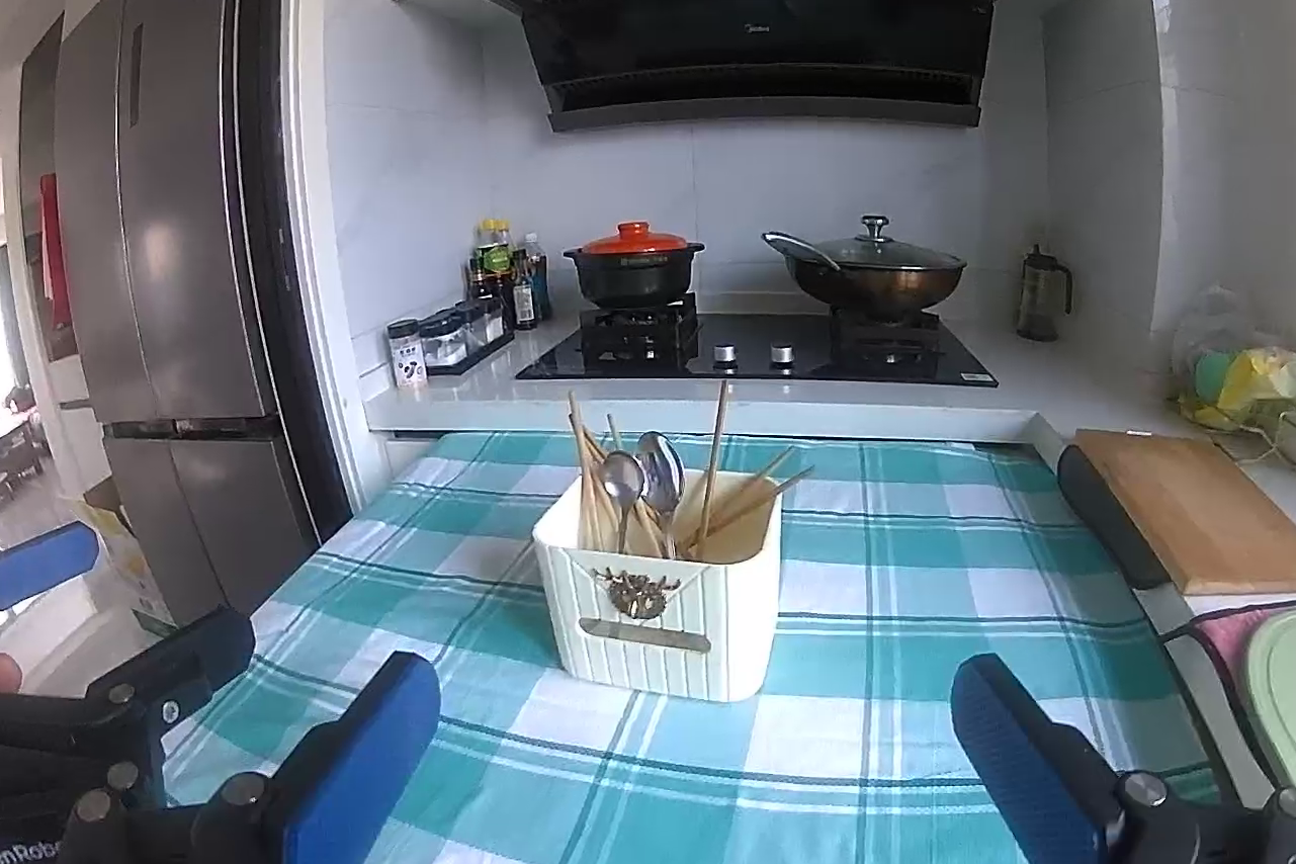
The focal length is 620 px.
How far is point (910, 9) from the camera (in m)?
0.845
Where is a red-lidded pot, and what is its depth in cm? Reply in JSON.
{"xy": [639, 266], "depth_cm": 101.8}
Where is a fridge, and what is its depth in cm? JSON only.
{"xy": [200, 508], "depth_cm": 106.0}
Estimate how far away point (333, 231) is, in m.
0.795
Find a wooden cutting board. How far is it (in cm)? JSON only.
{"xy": [1201, 513], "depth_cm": 46.2}
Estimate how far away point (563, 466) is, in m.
0.808
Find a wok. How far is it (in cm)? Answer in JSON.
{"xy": [875, 275], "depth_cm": 90.0}
